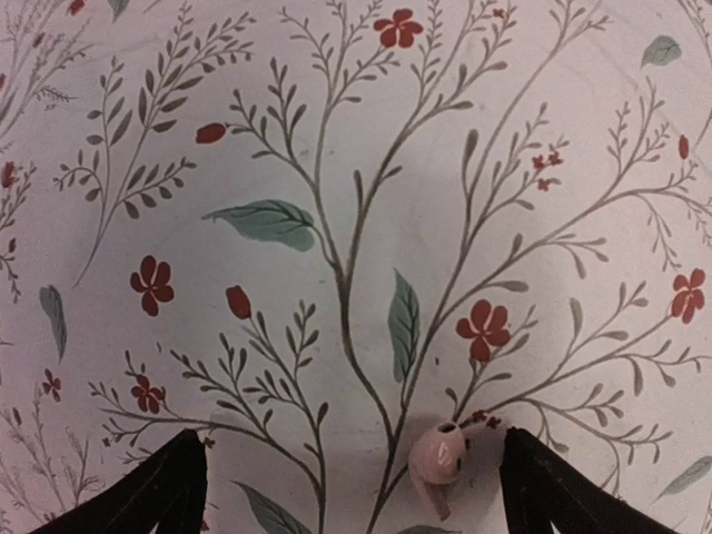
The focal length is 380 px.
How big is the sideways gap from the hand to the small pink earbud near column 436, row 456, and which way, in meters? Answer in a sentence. The left/right displacement of the small pink earbud near column 436, row 456 relative to the tool tip is 0.022 meters right.
